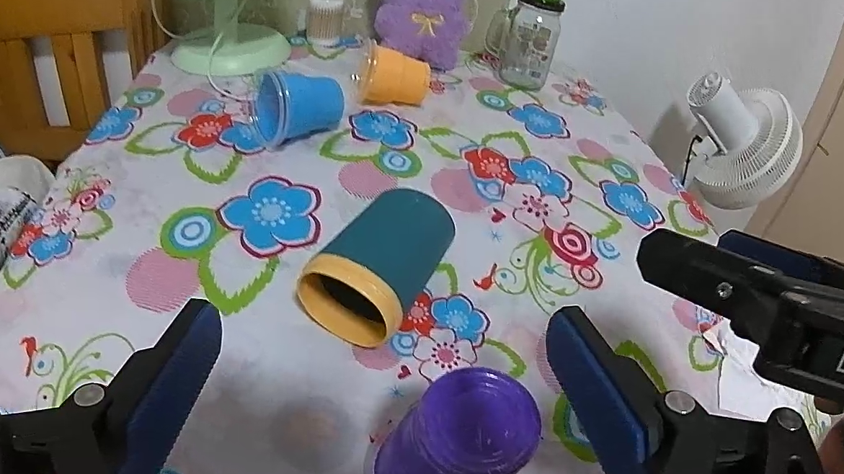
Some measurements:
I'm about to grab the teal cup near (362,282). How wide is it? Measure in inches.
2.4
I'm about to grab the blue cup near (290,106). How wide is it? Measure in inches.
2.4
I'm about to grab the orange cup near (390,77). How wide is it? Measure in inches.
3.2
